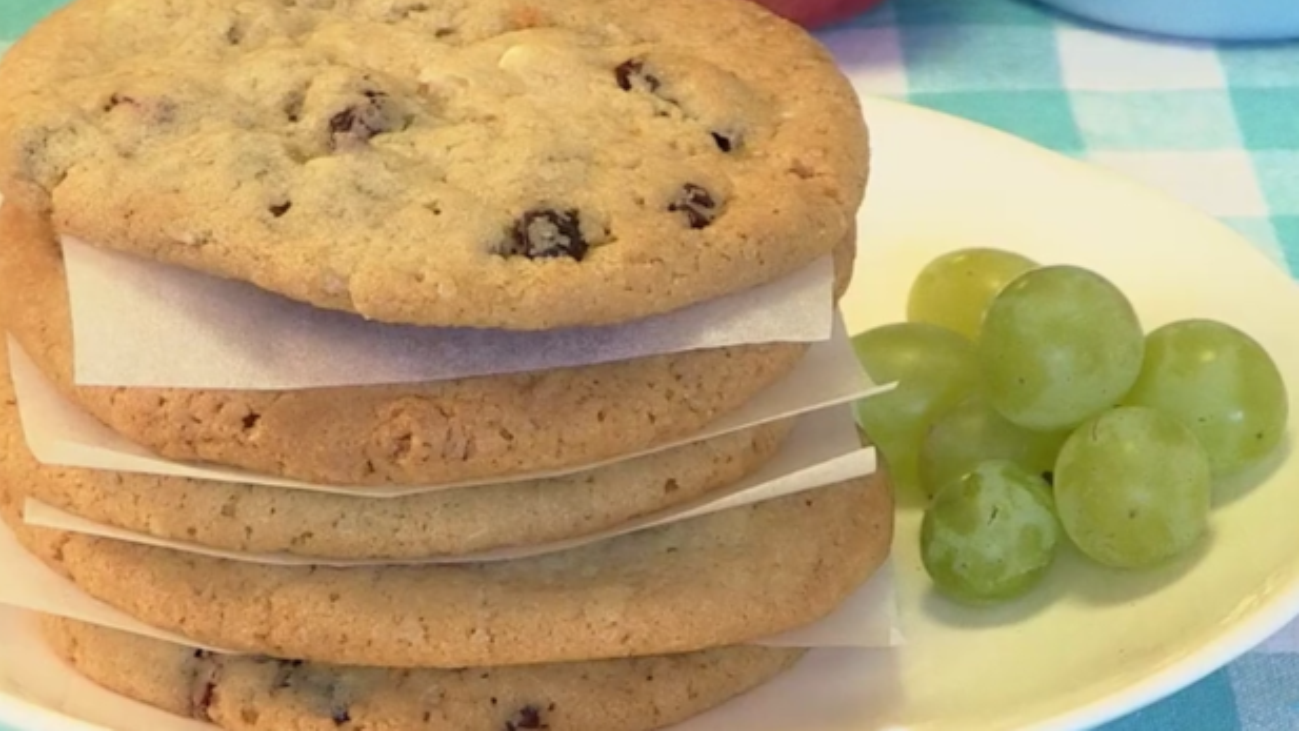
Operator: Along the viewing direction, how far away is the grape cluster?
(A) 20.0 centimeters
(B) 33.4 centimeters
Robot: (B) 33.4 centimeters
Operator: Need the camera-distance difference: the green grape @ <916, 390> minus the golden brown cookie @ <487, 601>.
(A) 5.0 centimeters
(B) 3.2 centimeters
Robot: (A) 5.0 centimeters
Operator: What's the depth to the white wax paper strip @ <72, 603>?
(A) 30.9 centimeters
(B) 18.0 centimeters
(C) 53.1 centimeters
Robot: (A) 30.9 centimeters
Operator: How far is the spot at <293, 542> from me, looking through this camera?
(A) 47.7 centimeters
(B) 11.7 centimeters
(C) 29.8 centimeters
(D) 18.6 centimeters
Robot: (C) 29.8 centimeters
Operator: Estimate the camera's range to the spot at <95, 517>.
(A) 30.4 centimeters
(B) 45.6 centimeters
Robot: (A) 30.4 centimeters
Operator: Checking: how far is the spot at <268, 317> from my camera right now?
(A) 53.2 centimeters
(B) 29.4 centimeters
Robot: (B) 29.4 centimeters
Operator: Looking at this photo, what's the depth of the spot at <577, 527>?
(A) 30.1 centimeters
(B) 17.6 centimeters
Robot: (A) 30.1 centimeters
